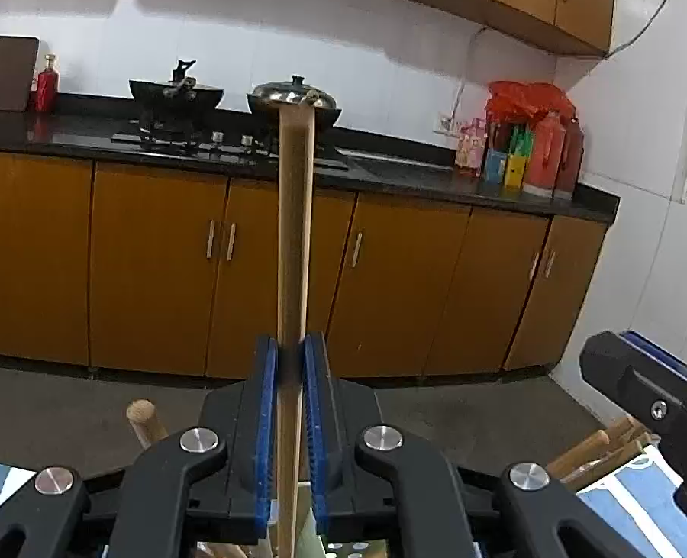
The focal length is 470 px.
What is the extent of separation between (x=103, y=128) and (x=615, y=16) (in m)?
2.179

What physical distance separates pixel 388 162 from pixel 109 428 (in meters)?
1.375

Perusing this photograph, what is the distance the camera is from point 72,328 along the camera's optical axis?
1263 mm

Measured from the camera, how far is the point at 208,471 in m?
0.075

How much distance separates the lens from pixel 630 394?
0.130m

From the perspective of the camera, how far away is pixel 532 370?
2071 mm

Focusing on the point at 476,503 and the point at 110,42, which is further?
the point at 110,42

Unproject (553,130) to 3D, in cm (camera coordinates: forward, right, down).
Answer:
(173.0, 87.8, -58.1)

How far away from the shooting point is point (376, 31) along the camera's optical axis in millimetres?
1736

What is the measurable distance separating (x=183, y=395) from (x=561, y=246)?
58.55 inches

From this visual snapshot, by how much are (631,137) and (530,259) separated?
0.715m

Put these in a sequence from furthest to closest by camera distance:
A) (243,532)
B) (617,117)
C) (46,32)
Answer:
(617,117)
(46,32)
(243,532)

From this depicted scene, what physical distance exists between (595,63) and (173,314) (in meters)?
2.062

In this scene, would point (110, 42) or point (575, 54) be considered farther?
point (575, 54)

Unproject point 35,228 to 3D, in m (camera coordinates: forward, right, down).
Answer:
(1.108, -0.855, -0.123)

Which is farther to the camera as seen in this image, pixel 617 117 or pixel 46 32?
pixel 617 117

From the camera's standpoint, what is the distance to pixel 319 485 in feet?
0.247

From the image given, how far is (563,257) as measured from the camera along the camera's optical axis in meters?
1.751

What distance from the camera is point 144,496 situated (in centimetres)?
6.4

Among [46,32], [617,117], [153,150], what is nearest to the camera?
[153,150]

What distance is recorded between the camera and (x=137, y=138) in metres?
1.256

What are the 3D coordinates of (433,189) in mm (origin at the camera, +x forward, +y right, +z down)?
(1452, 286, -276)

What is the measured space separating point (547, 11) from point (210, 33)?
4.427 ft
